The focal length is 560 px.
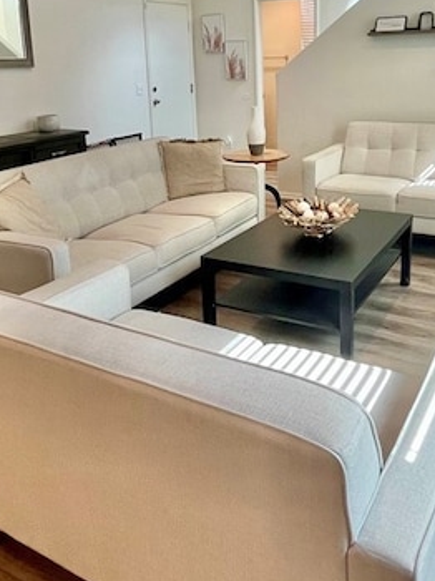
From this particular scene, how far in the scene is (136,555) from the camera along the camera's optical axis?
1.31m

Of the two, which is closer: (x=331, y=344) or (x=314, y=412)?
(x=314, y=412)

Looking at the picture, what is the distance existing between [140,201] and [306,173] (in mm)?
1429

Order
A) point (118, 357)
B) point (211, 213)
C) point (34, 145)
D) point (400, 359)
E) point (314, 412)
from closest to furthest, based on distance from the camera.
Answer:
point (314, 412), point (118, 357), point (400, 359), point (211, 213), point (34, 145)

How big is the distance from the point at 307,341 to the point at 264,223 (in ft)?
2.55

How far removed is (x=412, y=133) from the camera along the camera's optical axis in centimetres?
433

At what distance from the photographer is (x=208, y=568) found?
1.19m

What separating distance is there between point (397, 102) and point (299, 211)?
2497mm

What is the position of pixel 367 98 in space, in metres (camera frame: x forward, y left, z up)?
(4.77, -1.37, 1.77)

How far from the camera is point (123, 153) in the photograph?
3.51m

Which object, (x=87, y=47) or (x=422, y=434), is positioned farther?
(x=87, y=47)

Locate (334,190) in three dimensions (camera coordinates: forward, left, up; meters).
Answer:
(4.11, -0.89, 0.79)

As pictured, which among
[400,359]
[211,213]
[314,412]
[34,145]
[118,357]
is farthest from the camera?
[34,145]

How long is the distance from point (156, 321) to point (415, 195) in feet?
8.16

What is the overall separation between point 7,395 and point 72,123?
4235 mm

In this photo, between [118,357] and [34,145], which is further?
[34,145]

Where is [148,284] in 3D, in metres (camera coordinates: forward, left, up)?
(2.91, 0.35, 0.07)

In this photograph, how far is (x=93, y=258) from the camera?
2.81 metres

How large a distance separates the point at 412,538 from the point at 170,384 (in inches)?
18.1

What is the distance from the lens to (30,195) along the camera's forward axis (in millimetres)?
2842

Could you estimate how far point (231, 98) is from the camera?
6.12m

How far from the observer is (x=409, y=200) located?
12.4 ft

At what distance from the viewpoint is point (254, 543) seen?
1.08 meters
